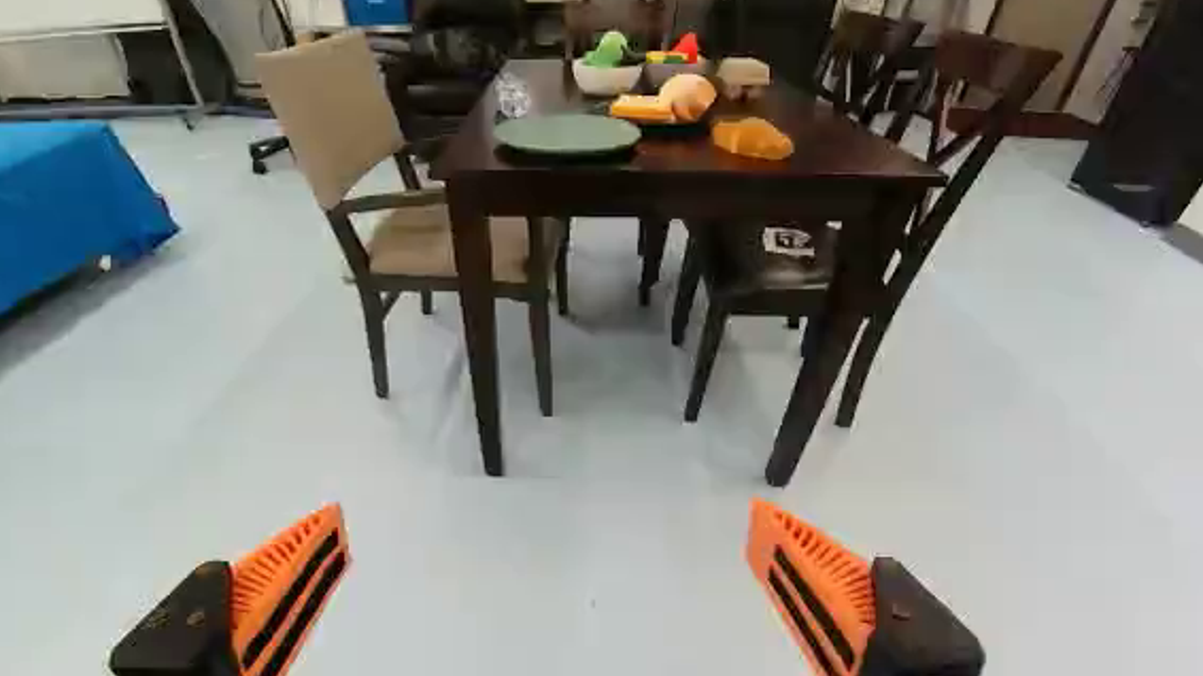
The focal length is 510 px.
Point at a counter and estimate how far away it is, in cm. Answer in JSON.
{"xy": [825, 183], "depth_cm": 74.0}
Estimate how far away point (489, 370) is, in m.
1.00
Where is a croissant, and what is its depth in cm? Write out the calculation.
Location: (755, 139)
Endpoints: (710, 139), (789, 139)
Apparent size = 789 − 710 = 79 px
Actual size ≈ 11.8 cm
Distance = focal length × actual size / apparent size = 510 × 11.8 / 79 = 76.2 cm
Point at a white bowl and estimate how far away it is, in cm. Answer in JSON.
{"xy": [606, 81], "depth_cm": 111.3}
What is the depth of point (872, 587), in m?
0.13
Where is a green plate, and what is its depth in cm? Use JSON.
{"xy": [566, 134], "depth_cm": 86.8}
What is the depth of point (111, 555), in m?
1.03
